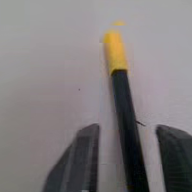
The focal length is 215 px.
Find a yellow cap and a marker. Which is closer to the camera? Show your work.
Yellow cap: at (114, 50), depth ≈ 13.7 cm
Marker: at (128, 153), depth ≈ 10.5 cm
Depths: 10.5 < 13.7
Closer to the camera: marker
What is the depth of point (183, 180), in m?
0.069
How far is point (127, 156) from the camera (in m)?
0.104
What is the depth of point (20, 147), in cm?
11.6
